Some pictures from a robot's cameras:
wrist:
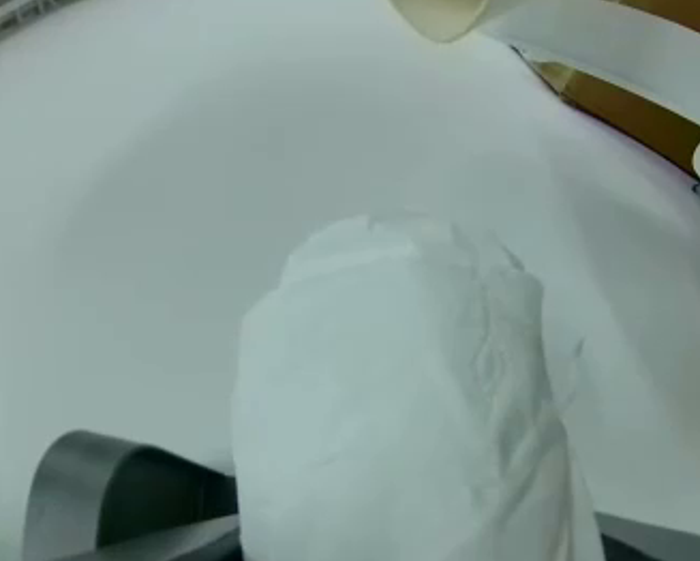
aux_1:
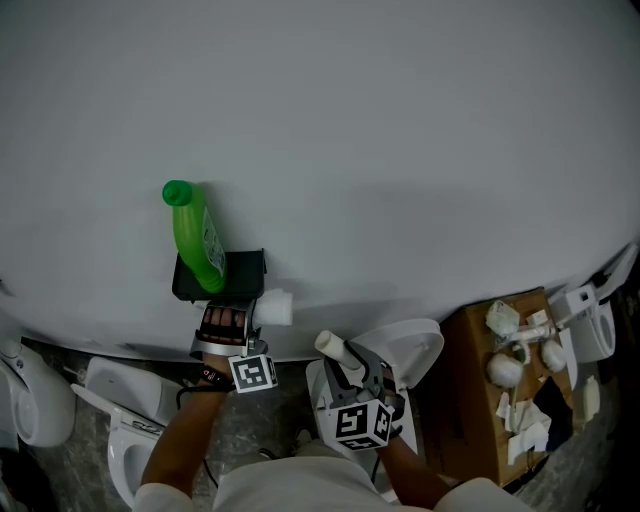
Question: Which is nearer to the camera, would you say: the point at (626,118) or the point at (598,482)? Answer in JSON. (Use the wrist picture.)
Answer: {"value": "point at (598,482)"}

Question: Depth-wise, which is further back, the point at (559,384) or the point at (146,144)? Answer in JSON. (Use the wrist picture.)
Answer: {"value": "point at (146,144)"}

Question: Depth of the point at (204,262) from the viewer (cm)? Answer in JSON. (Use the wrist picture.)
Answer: {"value_cm": 19.7}

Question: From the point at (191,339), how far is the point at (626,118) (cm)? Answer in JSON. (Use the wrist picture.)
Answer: {"value_cm": 71.8}

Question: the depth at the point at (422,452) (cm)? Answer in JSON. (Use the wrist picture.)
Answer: {"value_cm": 5.5}

